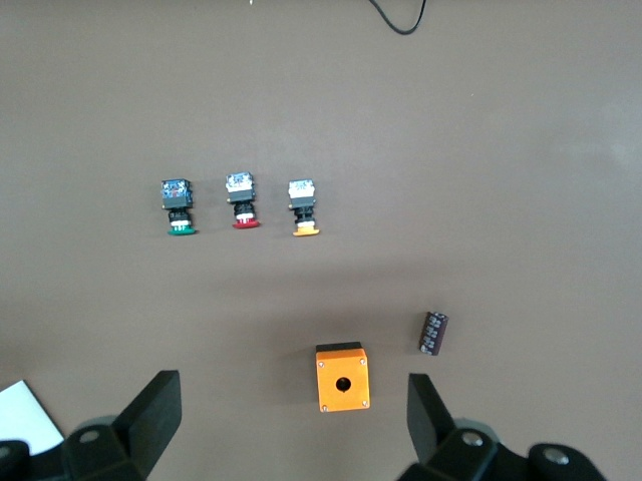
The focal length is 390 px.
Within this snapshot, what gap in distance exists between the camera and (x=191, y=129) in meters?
0.57

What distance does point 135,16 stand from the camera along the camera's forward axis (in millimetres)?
552

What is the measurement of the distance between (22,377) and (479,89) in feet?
2.72

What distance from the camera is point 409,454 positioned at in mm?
632

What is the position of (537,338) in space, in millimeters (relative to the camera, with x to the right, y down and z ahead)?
(345, 156, 622)

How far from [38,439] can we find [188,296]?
303mm

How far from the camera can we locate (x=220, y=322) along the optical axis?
600 millimetres

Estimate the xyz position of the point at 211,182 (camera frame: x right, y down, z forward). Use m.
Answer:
(-0.168, -0.088, 0.579)

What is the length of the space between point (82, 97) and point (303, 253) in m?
0.39

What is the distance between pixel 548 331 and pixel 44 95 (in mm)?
849

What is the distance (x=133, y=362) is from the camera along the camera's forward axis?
23.64 inches

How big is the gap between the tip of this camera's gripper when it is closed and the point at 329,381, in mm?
411

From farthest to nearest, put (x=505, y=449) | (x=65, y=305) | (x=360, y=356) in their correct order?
(x=65, y=305)
(x=360, y=356)
(x=505, y=449)

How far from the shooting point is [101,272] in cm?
58.5

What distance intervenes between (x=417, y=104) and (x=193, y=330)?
0.48 metres

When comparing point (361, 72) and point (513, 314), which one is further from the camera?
point (513, 314)

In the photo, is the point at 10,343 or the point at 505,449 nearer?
the point at 505,449

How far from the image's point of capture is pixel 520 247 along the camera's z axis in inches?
23.89

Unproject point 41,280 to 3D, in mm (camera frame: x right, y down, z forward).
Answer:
(-427, 58, 583)

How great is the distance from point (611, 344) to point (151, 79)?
829mm

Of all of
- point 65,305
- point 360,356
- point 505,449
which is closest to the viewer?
point 505,449

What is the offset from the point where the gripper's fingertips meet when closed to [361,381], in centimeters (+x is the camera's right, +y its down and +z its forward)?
(6.5, 13.9, 38.8)

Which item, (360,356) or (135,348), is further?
(135,348)

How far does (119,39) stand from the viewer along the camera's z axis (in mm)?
554

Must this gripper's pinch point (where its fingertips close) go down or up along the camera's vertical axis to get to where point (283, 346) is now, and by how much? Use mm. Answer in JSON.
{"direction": "down", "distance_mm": 103}

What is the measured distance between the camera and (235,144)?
1.887 ft

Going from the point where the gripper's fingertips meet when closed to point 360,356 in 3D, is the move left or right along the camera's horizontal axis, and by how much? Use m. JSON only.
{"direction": "right", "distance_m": 0.063}
